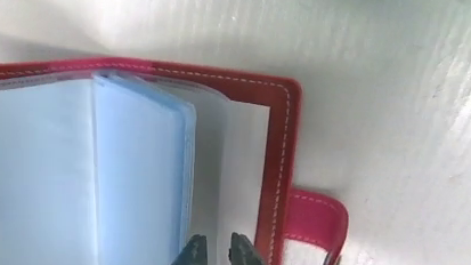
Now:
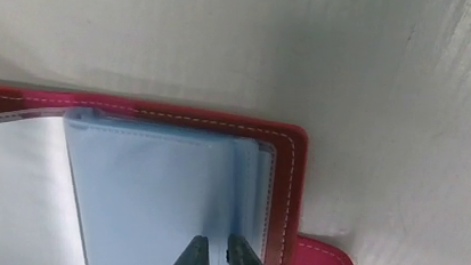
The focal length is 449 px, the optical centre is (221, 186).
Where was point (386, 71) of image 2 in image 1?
[414, 121]
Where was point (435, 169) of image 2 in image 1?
[453, 206]
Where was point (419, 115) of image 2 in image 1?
[440, 159]
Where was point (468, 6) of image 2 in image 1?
out of view
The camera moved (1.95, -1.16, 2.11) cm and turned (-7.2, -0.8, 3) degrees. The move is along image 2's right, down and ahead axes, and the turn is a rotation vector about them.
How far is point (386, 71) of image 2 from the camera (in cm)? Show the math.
Same point in image 1: (414, 121)
Lens distortion: small
Without the rotation = (414, 121) rotated by (7.2, 0.8, -3) degrees = (422, 51)
Parallax in x = 422 - 386 = 36 px
Pixels from centre = 422 - 221 = 201 px
Depth = (focal length * move right - pixels from centre * move ahead) / parallax = (449 * 1.95 - 201 * 2.11) / 36 = (875.55 - 424.11) / 36 = 451.44 / 36 = 12.5 cm
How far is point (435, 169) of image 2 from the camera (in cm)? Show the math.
Same point in image 1: (453, 206)
Lens distortion: small
Without the rotation = (453, 206) rotated by (7.2, 0.8, -3) degrees = (461, 137)
Parallax in y = 137 - 169 = -32 px
Pixels from centre = 137 - 186 = -49 px
Depth = (focal length * move down - pixels from centre * move ahead) / parallax = (449 * (-1.16) - (-49) * 2.11) / (-32) = (-520.84 - (-103.39)) / (-32) = -417.45 / (-32) = 13.0 cm
